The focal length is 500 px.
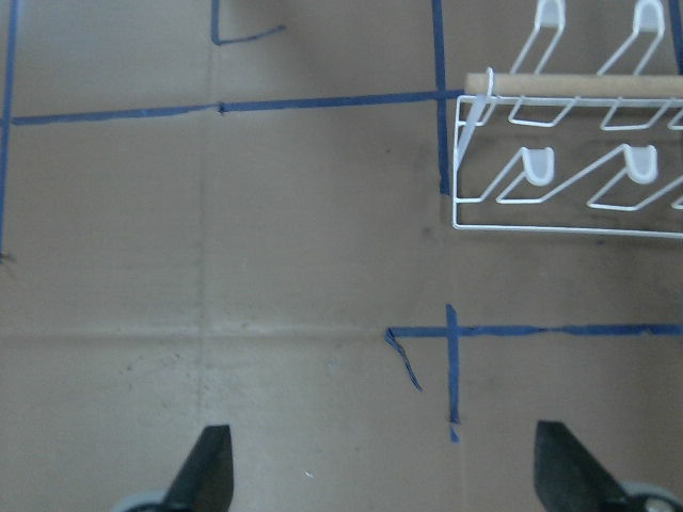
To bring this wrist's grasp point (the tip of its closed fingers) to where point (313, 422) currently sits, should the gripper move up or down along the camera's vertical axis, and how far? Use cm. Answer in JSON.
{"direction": "down", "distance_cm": 10.5}

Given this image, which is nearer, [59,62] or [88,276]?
[88,276]

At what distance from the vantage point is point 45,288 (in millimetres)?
531

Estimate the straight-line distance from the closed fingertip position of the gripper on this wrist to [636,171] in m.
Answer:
0.26

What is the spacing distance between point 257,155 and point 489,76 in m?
0.27

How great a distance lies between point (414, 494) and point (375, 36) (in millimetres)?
460

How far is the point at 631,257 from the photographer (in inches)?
18.48

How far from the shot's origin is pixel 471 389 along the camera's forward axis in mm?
471

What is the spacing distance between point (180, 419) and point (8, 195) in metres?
0.32

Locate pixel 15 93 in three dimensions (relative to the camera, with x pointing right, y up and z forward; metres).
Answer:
(-0.376, 0.186, 0.565)

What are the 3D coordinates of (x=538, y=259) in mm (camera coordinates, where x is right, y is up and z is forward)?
(187, -4, 478)

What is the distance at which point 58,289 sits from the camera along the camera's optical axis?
53.0 centimetres

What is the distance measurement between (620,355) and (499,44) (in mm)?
328

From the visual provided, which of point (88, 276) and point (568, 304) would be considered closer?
point (568, 304)

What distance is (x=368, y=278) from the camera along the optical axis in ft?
1.62

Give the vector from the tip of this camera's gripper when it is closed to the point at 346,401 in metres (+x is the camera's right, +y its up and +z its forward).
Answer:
(-0.009, -0.084, 0.322)

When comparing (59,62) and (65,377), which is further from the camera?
(59,62)

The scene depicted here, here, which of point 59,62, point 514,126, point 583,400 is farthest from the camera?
point 59,62

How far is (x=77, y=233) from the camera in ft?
1.75

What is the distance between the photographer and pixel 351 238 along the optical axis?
0.50 m

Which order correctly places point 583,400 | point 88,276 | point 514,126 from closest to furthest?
point 583,400 < point 514,126 < point 88,276

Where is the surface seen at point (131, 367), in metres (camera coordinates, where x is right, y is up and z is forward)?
(-0.218, -0.115, 0.510)

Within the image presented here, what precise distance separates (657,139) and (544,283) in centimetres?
17.9

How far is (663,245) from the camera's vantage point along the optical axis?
0.47m

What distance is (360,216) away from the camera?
19.79 inches

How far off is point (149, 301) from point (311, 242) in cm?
17.9

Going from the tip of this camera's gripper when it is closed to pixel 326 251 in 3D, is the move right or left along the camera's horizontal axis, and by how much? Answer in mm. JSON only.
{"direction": "left", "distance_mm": 30}
